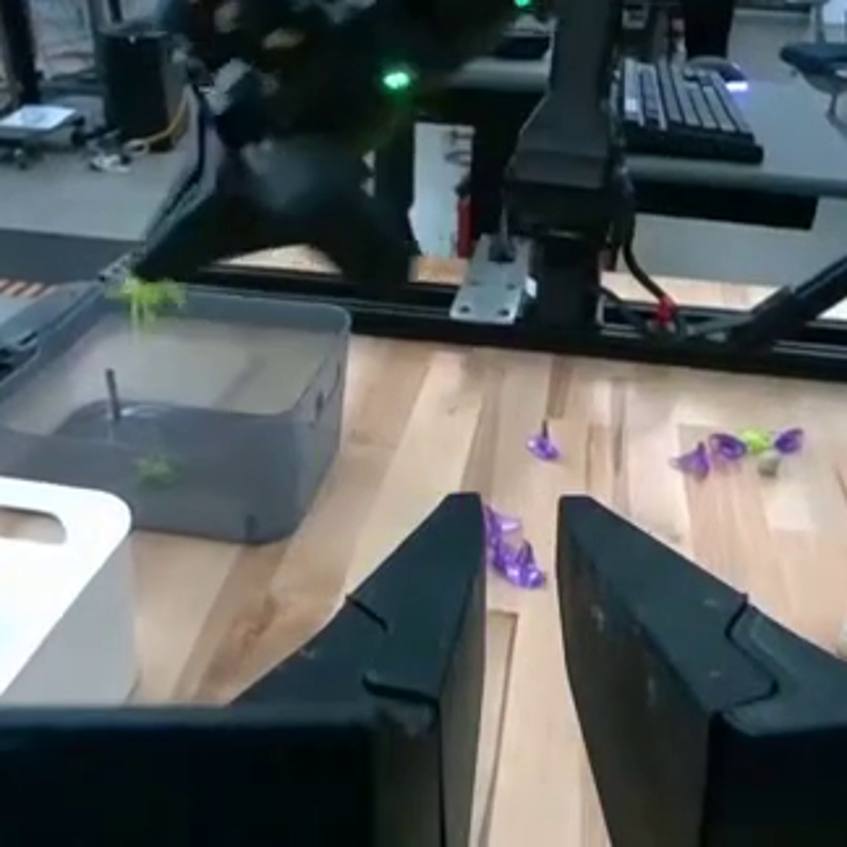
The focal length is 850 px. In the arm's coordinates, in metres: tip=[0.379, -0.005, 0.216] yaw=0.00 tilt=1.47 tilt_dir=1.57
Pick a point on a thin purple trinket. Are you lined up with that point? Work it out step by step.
Thin purple trinket: at (539, 443)
Going straight down, the gripper lands: below the picture
Offset right in the picture ≈ 0.057 m
Offset up in the picture ≈ 0.375 m
Picture right, in the arm's axes = (cos(yaw), sin(yaw)) = (cos(0.00), sin(0.00)) = (1.000, 0.000)
Picture up, in the arm's axes = (-sin(yaw), cos(yaw)) = (0.000, 1.000)
Move = offset right × picture right + offset up × picture up = 0.057 × (1.000, 0.000) + 0.375 × (0.000, 1.000) = (0.057, 0.375) m
Goal = tip + move = (0.379, -0.005) + (0.057, 0.375) = (0.436, 0.370) m
Distance to move = √(0.057² + 0.375²) = 0.379 m
Lined up (within 0.02 m)? 0.379 ≥ 0.02, so no
